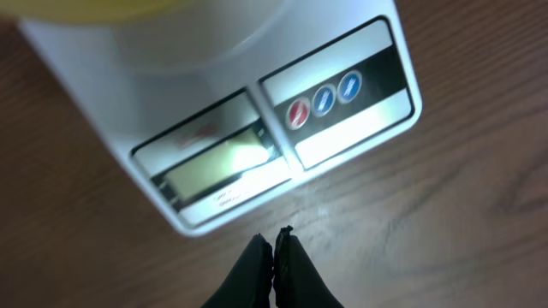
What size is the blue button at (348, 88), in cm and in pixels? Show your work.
True size ≈ 1.7 cm
Opposite edges: (341, 102), (357, 71)
Size in the image = sqrt((357 - 341)^2 + (102 - 71)^2) = 35 px
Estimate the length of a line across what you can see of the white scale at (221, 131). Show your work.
True size ≈ 16.6 cm
Opposite edges: (95, 129), (422, 104)
Size in the image = sqrt((422 - 95)^2 + (129 - 104)^2) = 328 px
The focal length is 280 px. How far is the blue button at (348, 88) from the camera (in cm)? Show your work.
Distance from the camera = focal length * true size / size in the image = 280 * 1.7 / 35 = 13.6 cm
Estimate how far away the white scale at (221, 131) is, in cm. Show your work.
Distance from the camera = focal length * true size / size in the image = 280 * 16.6 / 328 = 14.2 cm
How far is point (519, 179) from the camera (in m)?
0.181
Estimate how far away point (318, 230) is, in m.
0.180
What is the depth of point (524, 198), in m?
0.185
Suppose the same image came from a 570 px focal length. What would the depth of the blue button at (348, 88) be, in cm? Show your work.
Distance from the camera = focal length * true size / size in the image = 570 * 1.7 / 35 = 27.7 cm
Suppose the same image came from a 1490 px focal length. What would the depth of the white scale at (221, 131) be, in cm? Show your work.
Distance from the camera = focal length * true size / size in the image = 1490 * 16.6 / 328 = 75.4 cm
